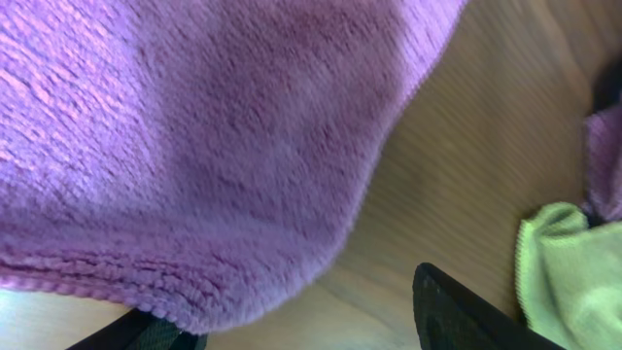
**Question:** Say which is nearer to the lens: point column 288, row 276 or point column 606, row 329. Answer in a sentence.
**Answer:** Between point column 288, row 276 and point column 606, row 329, the one more in the foreground is point column 288, row 276.

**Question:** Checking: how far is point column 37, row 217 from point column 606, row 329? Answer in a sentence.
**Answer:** Point column 37, row 217 and point column 606, row 329 sit about 29.9 centimeters from each other.

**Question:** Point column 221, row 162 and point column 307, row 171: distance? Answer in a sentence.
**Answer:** The Euclidean distance from point column 221, row 162 to point column 307, row 171 measures 3.1 centimeters.

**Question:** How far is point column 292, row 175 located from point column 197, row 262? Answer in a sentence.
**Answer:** The real-world distance between point column 292, row 175 and point column 197, row 262 is approximately 4.2 centimeters.

